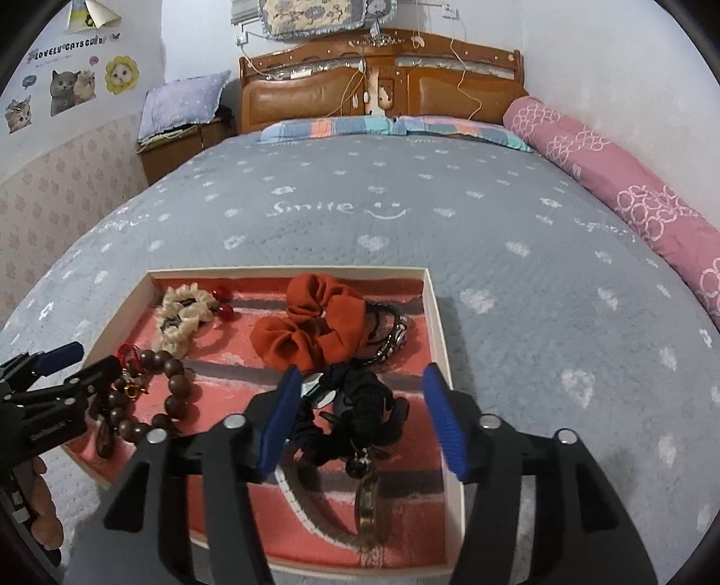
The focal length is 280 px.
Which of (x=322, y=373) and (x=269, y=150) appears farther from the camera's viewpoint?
(x=269, y=150)

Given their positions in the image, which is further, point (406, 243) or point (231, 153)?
point (231, 153)

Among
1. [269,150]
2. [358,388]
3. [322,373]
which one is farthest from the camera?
[269,150]

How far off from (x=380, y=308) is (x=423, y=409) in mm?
96

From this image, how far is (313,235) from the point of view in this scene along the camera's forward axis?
14.87 inches

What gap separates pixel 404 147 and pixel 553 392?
0.901 meters

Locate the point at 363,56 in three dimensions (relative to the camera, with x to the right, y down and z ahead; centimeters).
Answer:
(1.7, -141.2, 119.1)

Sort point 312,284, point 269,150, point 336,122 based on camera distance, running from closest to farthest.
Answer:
point 312,284 < point 269,150 < point 336,122

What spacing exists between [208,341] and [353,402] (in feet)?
0.547

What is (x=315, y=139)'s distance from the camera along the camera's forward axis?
1023 mm

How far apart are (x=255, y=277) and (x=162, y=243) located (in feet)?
0.962

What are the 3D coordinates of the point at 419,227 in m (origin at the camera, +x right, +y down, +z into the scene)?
(0.086, -0.100, 0.391)

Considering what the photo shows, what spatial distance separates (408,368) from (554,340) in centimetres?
15.1

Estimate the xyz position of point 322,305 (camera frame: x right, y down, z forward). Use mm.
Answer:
(-29, 8, 212)

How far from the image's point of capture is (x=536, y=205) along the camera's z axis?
0.472m

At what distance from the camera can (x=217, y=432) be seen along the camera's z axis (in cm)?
6.7

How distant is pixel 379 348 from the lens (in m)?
0.217

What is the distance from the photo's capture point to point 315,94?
1.269 m

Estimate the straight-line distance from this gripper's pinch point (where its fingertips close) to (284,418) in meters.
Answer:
0.052

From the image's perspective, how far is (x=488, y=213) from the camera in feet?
1.419

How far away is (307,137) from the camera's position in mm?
1066

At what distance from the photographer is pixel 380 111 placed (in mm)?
1319

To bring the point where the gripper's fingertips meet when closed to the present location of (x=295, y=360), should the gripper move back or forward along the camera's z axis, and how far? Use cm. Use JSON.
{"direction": "forward", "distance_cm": 4.6}

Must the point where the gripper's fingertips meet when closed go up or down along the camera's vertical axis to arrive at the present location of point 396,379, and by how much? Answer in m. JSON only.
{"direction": "down", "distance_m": 0.027}

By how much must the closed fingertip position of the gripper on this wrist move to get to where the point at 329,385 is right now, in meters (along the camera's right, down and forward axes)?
(-0.020, 0.018, 0.032)

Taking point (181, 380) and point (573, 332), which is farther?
point (573, 332)

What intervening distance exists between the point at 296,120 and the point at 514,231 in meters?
1.322
